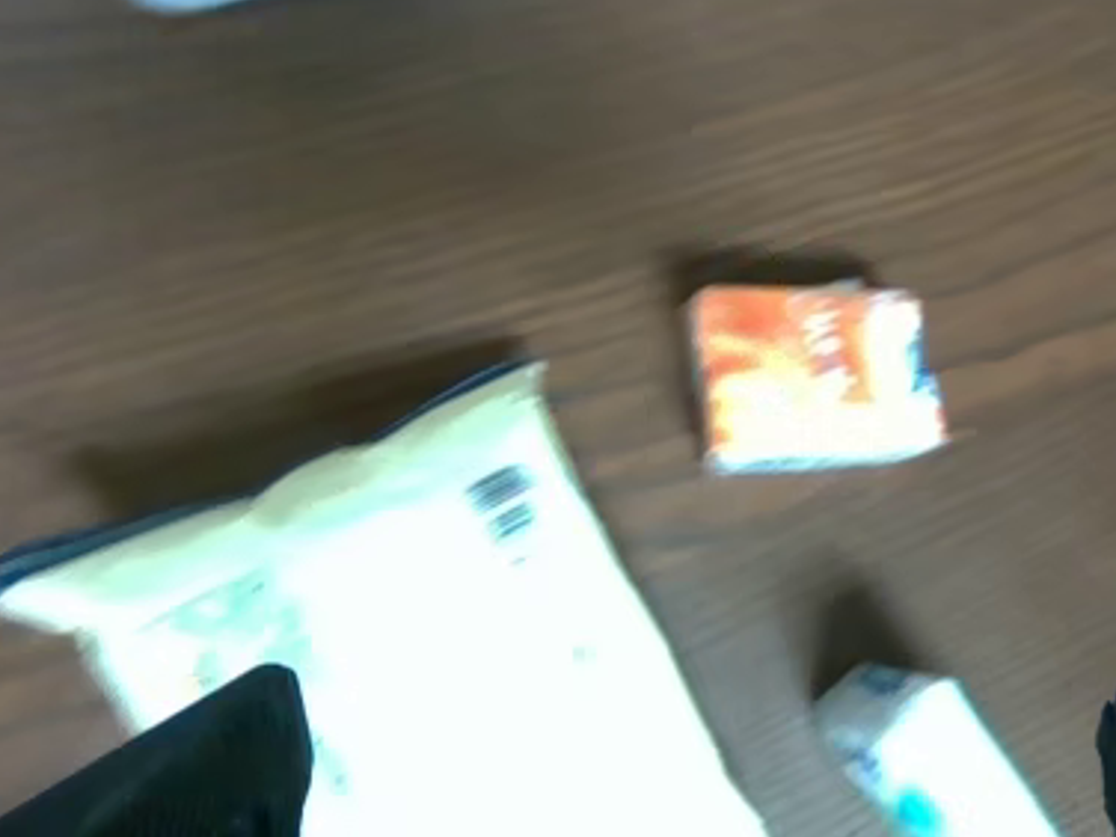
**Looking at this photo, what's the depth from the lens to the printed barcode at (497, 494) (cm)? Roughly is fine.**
The camera is 24 centimeters from the printed barcode at (497, 494).

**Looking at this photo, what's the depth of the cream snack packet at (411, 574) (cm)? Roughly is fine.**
The camera is 22 centimeters from the cream snack packet at (411, 574).

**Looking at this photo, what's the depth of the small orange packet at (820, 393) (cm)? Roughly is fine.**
The camera is 28 centimeters from the small orange packet at (820, 393).

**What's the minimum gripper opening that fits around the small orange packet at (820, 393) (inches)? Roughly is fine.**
3 inches

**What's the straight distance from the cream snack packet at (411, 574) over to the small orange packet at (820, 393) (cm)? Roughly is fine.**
roughly 12 centimeters

